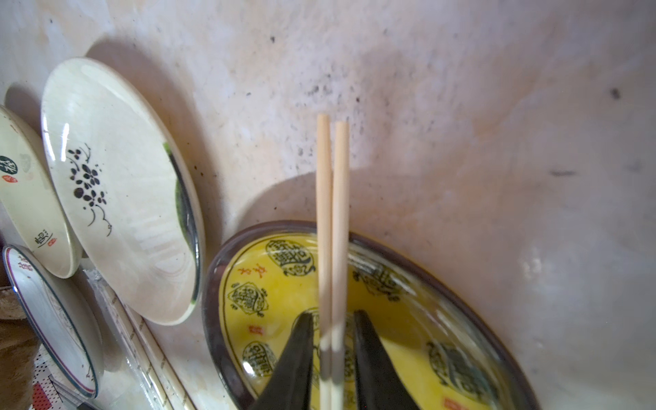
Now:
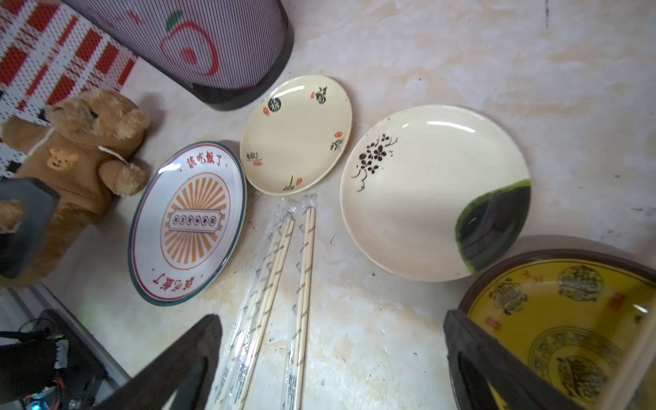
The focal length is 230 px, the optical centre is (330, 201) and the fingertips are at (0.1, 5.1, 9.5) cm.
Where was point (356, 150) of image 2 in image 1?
[61, 191]
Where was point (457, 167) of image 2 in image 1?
[141, 146]
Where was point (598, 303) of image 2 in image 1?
[317, 271]
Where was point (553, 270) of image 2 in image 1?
[260, 252]
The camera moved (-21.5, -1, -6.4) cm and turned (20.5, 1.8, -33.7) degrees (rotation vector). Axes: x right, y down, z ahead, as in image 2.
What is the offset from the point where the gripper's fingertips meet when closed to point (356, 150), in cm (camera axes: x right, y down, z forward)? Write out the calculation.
In image 1: (61, 191)
Lens distortion: small
With the camera's turn undone = (61, 191) rotated by (-20.5, -1.8, 33.7) degrees = (90, 123)
Shift in x = 90 - 356 = -266 px
Pixels from centre = 90 - 330 = -240 px
Depth = (focal length * move right - pixels from centre * move ahead) / shift = (230 * (-21.5) - (-240) * (-6.4)) / (-266) = (-4945 - 1536) / (-266) = -6481 / (-266) = 24.4 cm
Right of the camera ~ 2.8 cm
Down from the camera ~ -5.1 cm
From the fingertips = (right, down, depth) - fingertips = (2.8, -5.1, 24.4) - (0.1, 5.1, 9.5) = (2.7, -10.2, 14.9) cm
Between the fingers? no
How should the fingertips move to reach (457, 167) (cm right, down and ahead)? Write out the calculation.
In image 1: (141, 146)
Lens distortion: small
With the camera's turn undone = (141, 146) rotated by (-20.5, -1.8, 33.7) degrees = (184, 134)
Shift in x = 184 - 457 = -273 px
Pixels from centre = 184 - 330 = -146 px
Depth = (focal length * move right - pixels from centre * move ahead) / shift = (230 * (-21.5) - (-146) * (-6.4)) / (-273) = (-4945 - 934.4) / (-273) = -5879.4 / (-273) = 21.5 cm
Right of the camera ~ 11.9 cm
Down from the camera ~ -3.0 cm
From the fingertips = (right, down, depth) - fingertips = (11.9, -3.0, 21.5) - (0.1, 5.1, 9.5) = (11.8, -8.1, 12.0) cm
Between the fingers? no
